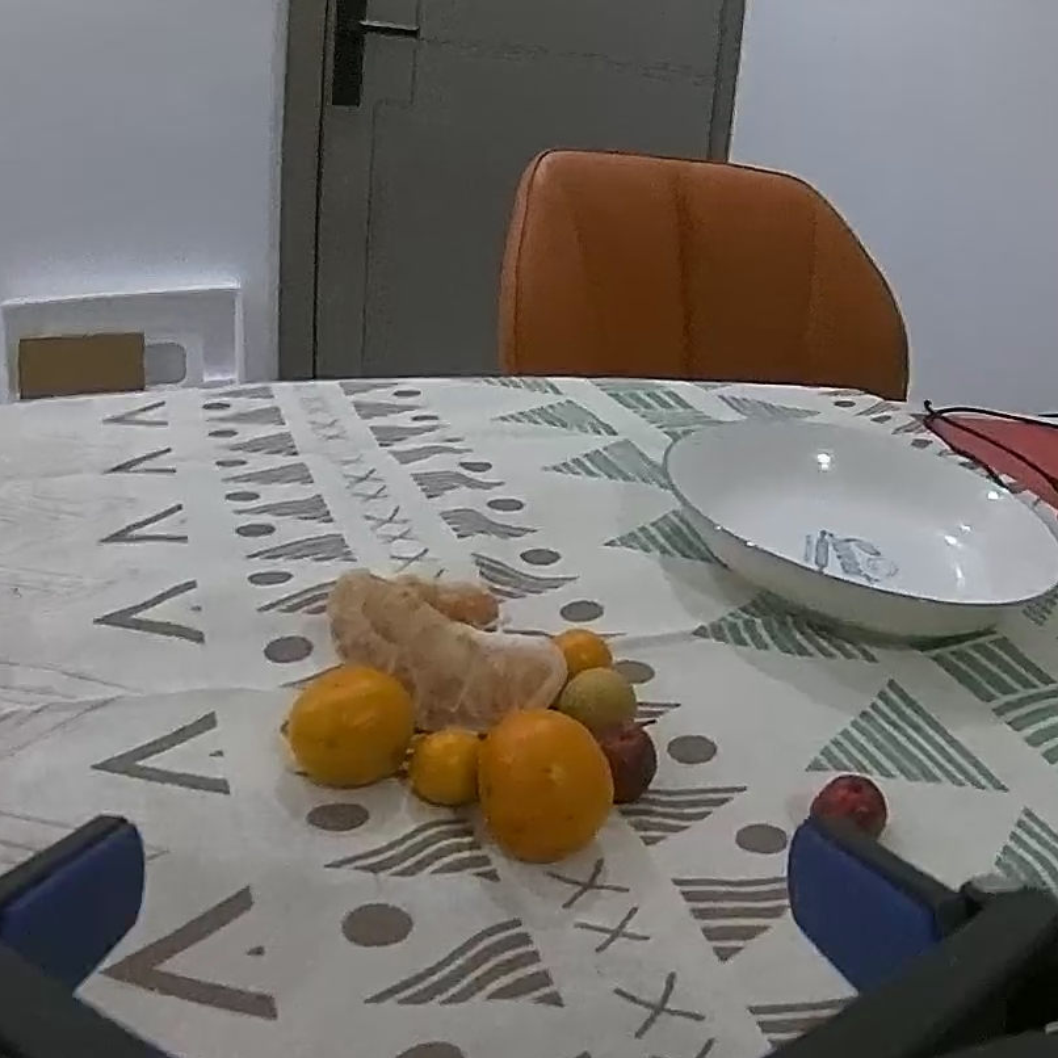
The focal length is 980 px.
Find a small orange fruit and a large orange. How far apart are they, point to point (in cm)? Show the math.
Small orange fruit: at (353, 721), depth: about 29.4 cm
Large orange: at (544, 768), depth: about 27.2 cm
Offset across the image: about 5.7 cm
Depth offset = 29.4 - 27.2 = 2.2 cm
Straight-line distance = sqrt(offset across the image^2 + depth offset^2) = sqrt(5.7^2 + 2.2^2) = 6.1 cm
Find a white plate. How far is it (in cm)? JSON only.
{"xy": [843, 519], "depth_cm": 50.1}
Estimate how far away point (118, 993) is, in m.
0.22
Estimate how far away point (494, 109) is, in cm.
169.1
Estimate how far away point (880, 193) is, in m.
1.39
